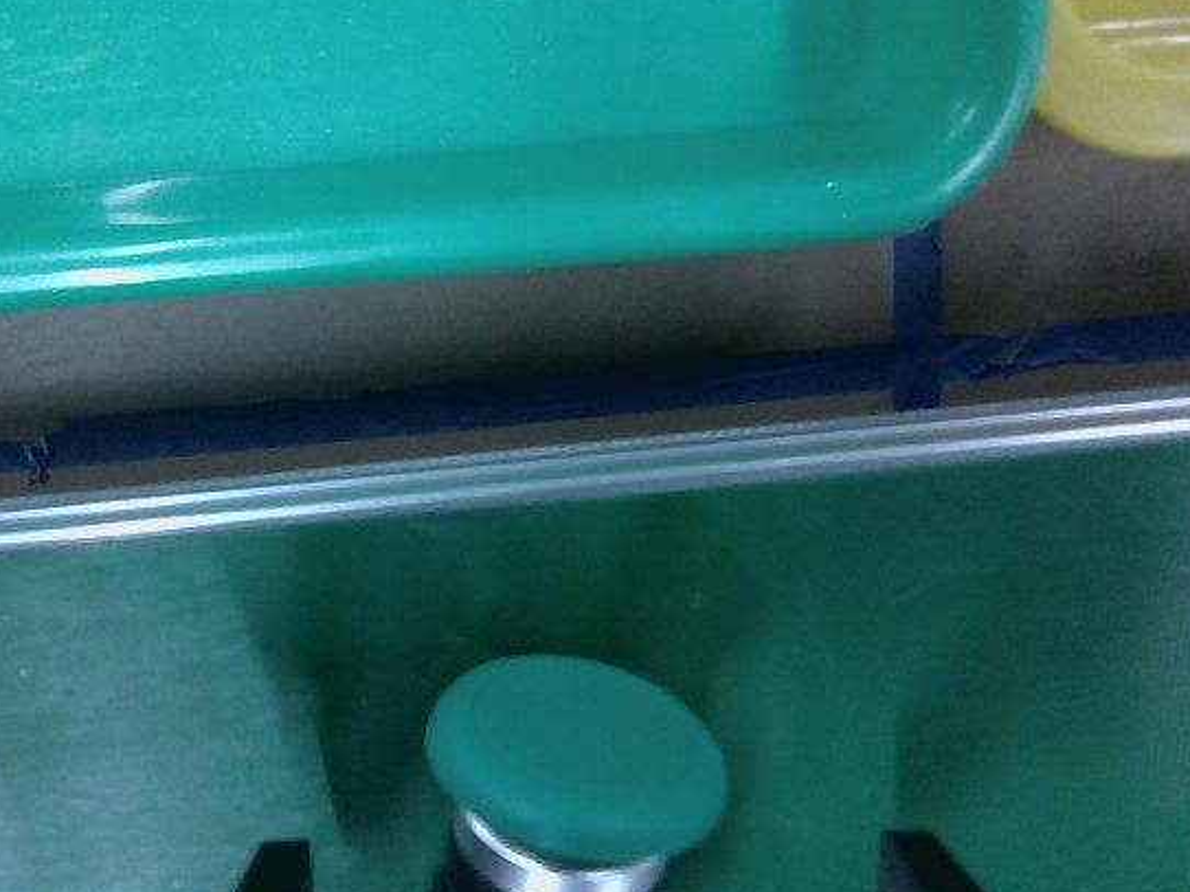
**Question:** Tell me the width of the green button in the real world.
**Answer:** It measures about 42 mm.

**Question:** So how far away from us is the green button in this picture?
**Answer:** I'd estimate 138 mm.

